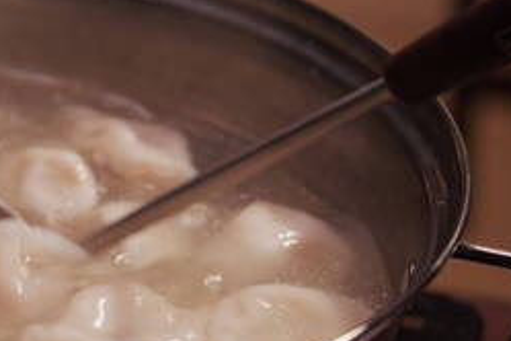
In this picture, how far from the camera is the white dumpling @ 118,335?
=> 63 cm
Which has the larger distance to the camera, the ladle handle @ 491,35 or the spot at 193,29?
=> the spot at 193,29
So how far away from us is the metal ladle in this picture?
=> 61 cm
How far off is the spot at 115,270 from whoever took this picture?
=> 69 cm
